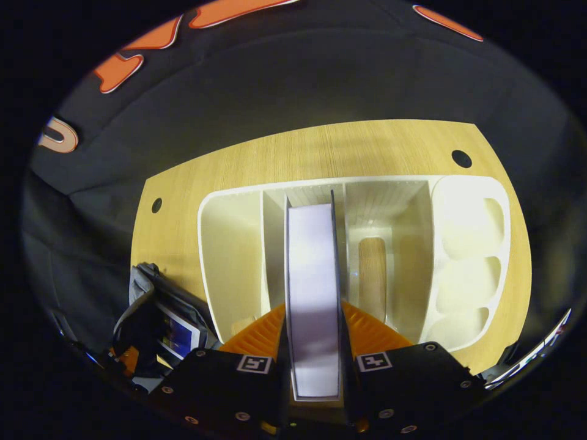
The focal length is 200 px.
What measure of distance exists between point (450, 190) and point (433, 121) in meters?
0.391

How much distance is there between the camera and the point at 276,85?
0.904 feet

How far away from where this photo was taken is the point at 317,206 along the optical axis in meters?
0.135

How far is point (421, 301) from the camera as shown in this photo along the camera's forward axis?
0.147 meters

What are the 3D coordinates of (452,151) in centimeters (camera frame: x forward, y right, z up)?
(31.3, 35.9, 18.4)

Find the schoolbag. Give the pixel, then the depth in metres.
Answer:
[160,305], 0.369 metres

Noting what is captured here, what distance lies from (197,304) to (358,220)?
0.383 meters

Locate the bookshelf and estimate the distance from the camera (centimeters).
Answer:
(228, 244), 27.1 centimeters

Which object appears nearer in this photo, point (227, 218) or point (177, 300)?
point (227, 218)

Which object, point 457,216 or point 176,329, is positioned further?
point 176,329

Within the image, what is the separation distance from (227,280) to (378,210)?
0.232 meters

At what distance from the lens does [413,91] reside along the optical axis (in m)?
0.258

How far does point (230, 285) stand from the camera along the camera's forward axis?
26.2cm

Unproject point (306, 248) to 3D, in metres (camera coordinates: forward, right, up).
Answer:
(0.123, 0.008, -0.020)

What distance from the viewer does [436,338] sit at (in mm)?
123

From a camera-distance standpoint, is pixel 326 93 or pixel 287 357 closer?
pixel 287 357

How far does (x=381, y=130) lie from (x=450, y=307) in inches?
16.72

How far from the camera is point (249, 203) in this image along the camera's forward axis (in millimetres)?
228

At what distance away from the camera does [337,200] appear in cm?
20.0
